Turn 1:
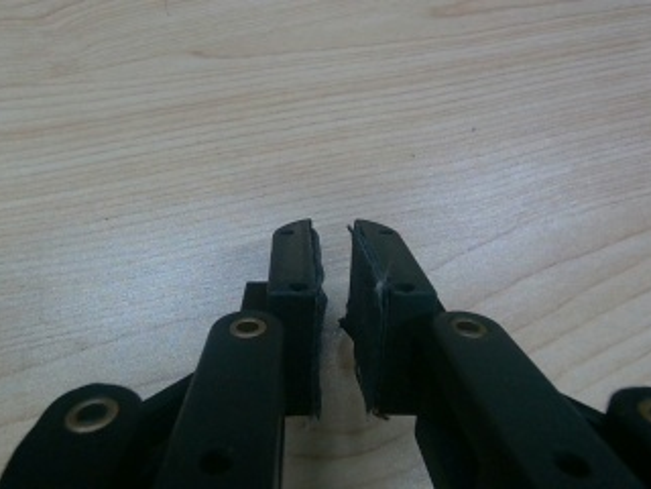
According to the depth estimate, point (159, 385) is 106mm from the camera.
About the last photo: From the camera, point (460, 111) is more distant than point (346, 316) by 50mm.
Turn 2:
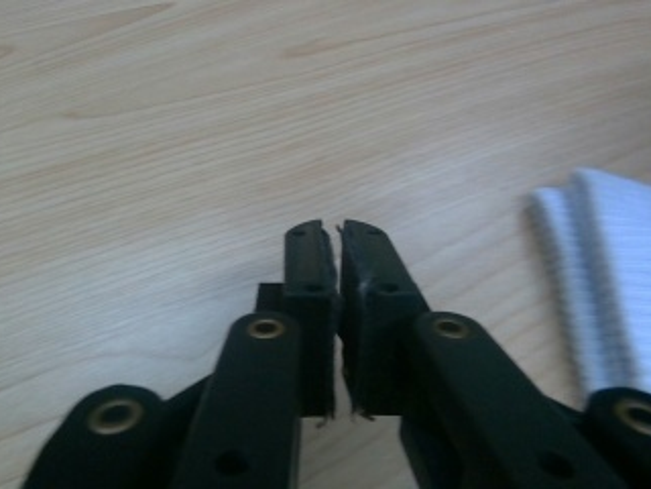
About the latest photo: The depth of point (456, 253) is 145mm.
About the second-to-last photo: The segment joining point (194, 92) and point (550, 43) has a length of 130mm.
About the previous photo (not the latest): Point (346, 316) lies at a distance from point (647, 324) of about 82mm.
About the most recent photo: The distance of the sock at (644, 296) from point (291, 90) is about 137mm.
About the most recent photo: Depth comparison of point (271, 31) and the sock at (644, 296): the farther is point (271, 31).
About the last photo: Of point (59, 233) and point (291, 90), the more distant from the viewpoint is point (291, 90).
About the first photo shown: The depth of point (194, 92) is 148mm.
